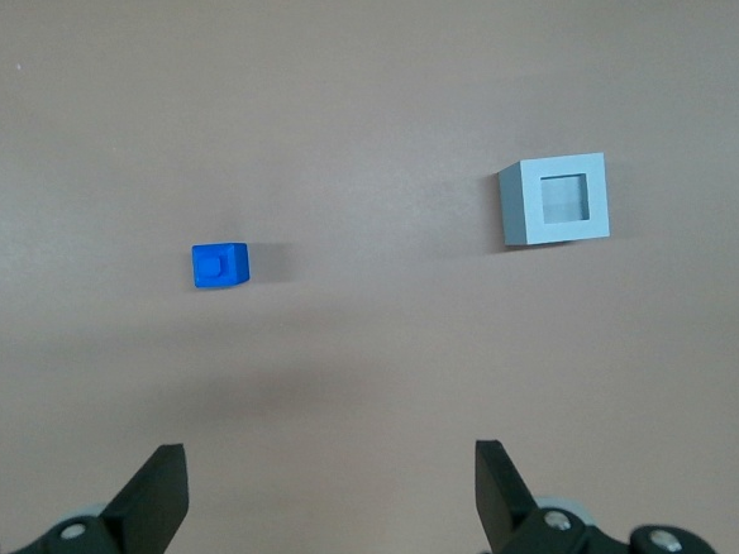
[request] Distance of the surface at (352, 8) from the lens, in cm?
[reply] I'd say 57.4 cm.
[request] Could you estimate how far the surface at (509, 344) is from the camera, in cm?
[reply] Estimated at 60.7 cm.
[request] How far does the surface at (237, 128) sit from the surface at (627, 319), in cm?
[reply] It comes to 53.4 cm.
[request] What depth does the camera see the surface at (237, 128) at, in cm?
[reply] It's 57.9 cm away.
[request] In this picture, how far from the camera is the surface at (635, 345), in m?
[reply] I'd estimate 0.613 m.
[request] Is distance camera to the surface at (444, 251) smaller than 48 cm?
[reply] Nope.
